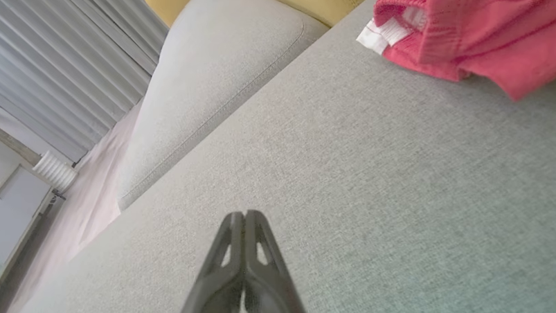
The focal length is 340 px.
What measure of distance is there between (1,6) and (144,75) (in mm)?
1450

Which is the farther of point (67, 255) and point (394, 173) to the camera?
point (67, 255)

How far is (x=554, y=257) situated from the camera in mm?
131

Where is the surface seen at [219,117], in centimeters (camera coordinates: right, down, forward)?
(-10.9, -7.2, 63.3)

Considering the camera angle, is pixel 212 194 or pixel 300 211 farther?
pixel 212 194

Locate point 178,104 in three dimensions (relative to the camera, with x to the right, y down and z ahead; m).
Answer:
(-0.209, -0.110, 0.718)

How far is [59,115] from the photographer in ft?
12.091

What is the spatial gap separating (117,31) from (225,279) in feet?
13.042

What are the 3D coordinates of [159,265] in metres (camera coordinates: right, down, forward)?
(-0.104, 0.095, 0.282)

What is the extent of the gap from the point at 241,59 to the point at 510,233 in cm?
58.2

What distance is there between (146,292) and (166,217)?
87 mm

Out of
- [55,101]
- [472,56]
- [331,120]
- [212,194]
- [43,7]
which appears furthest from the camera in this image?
[55,101]

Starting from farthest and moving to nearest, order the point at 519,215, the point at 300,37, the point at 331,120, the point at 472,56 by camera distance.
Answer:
the point at 300,37 > the point at 331,120 > the point at 472,56 > the point at 519,215

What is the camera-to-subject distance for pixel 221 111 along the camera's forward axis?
2.061 ft

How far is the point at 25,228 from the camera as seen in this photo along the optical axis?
2.413 m

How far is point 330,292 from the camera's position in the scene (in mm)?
171

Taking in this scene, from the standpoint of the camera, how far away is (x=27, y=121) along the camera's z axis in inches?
143.19

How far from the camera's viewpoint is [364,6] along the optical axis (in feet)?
1.319

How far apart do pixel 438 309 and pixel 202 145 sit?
0.351 meters

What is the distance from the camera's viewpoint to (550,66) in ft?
0.498

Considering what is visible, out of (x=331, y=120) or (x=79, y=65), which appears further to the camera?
(x=79, y=65)

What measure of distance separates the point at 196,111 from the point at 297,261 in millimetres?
514

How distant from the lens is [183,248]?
0.275 metres
